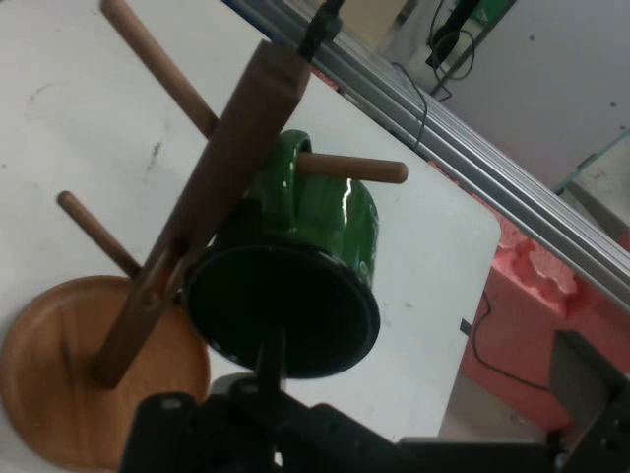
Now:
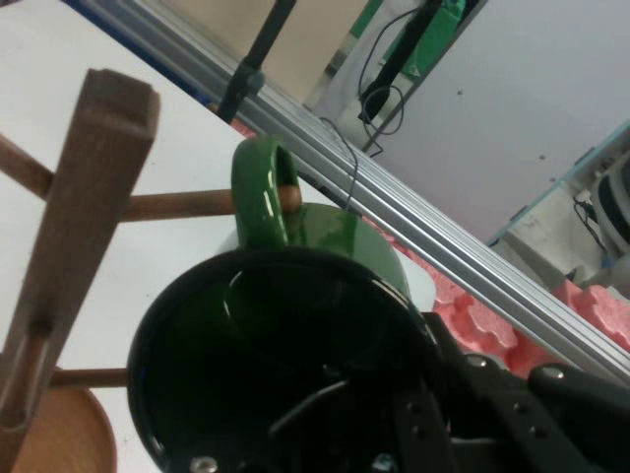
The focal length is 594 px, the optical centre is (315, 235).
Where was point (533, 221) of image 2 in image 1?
[599, 172]
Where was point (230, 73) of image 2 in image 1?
[308, 19]
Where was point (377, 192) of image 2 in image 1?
[446, 137]
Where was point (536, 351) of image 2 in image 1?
[597, 298]
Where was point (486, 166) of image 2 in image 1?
[557, 112]
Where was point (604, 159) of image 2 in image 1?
out of view
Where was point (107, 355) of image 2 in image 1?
hidden
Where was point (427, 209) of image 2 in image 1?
[495, 155]
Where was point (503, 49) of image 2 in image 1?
out of view
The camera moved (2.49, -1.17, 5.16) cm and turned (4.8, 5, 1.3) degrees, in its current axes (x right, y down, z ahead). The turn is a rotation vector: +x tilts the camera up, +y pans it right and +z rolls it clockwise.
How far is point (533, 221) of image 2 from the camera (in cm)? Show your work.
In image 1: (599, 172)
Lens distortion: small
Corrected for the turn = (599, 172) rotated by (-4.8, -5, -1.3) degrees = (535, 218)
Shift in y = 218 - 221 = -3 px, too small to triangulate
Estimated depth ≈ 264.0 cm
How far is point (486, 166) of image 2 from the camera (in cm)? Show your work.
In image 1: (557, 112)
Lens distortion: small
Corrected for the turn = (557, 112) rotated by (-4.8, -5, -1.3) degrees = (493, 161)
Shift in x = 493 - 486 = 7 px, too small to triangulate
Estimated depth ≈ 111.8 cm
